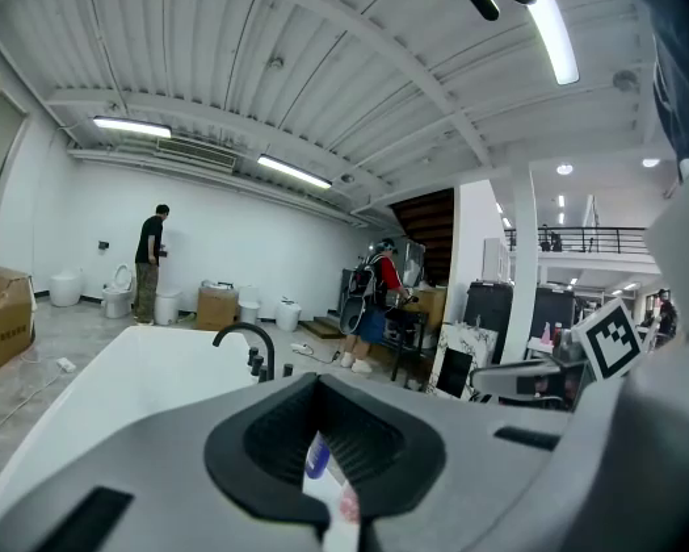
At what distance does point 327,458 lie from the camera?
0.322 metres

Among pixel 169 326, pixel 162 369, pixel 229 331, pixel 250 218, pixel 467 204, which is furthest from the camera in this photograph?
pixel 250 218

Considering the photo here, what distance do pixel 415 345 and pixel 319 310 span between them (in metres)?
2.345

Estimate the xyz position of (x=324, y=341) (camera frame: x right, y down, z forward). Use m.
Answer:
(-0.325, 1.119, 3.282)

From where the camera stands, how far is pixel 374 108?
1726mm

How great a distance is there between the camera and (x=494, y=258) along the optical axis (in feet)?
9.911

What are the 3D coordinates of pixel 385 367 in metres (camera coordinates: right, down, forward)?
(0.575, 1.239, 2.562)

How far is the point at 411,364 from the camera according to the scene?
8.270 ft

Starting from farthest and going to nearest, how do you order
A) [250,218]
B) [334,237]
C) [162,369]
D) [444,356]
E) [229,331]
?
[334,237]
[250,218]
[444,356]
[162,369]
[229,331]

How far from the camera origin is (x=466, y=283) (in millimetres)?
2666

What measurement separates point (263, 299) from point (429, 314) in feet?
9.597

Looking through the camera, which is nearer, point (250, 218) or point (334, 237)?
point (250, 218)

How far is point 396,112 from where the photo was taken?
5.696 feet

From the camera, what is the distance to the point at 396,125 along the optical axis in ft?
6.334

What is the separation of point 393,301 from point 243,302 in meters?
2.494

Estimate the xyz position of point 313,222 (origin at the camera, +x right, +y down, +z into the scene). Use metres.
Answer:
(-0.677, -1.176, 4.229)

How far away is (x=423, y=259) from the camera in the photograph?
135.58 inches

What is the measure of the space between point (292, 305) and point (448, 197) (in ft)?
10.958

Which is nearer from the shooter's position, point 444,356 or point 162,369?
point 162,369

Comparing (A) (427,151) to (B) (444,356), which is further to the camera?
(A) (427,151)

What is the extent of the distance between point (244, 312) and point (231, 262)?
0.986 metres

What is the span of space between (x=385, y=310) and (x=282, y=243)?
2530 millimetres

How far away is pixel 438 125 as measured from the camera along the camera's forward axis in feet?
5.953
